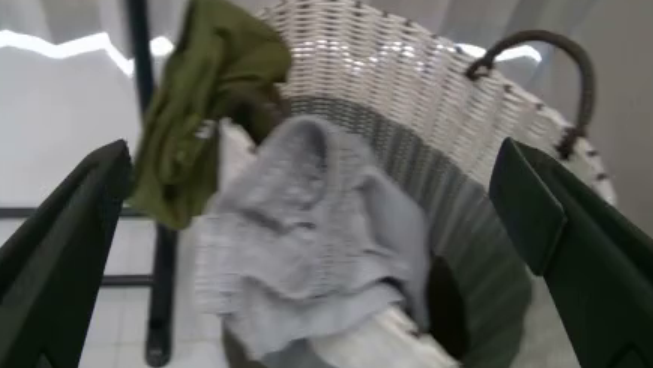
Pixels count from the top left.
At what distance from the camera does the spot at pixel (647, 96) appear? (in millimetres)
983 mm
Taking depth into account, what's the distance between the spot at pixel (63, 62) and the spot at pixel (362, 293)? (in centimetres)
110.2 cm
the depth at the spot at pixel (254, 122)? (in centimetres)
41.9 cm
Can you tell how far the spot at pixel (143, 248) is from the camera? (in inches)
32.8 in
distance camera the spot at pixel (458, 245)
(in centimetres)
65.7 cm
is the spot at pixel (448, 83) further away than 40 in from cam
no
